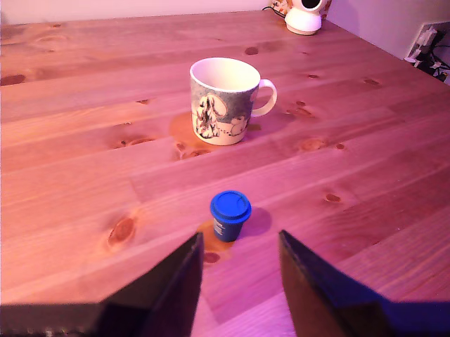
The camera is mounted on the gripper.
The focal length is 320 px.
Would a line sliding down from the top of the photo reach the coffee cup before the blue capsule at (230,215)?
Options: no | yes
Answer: yes
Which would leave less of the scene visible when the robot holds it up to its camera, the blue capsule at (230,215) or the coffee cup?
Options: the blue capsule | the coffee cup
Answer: the coffee cup
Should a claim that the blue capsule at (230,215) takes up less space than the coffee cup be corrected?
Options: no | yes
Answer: no
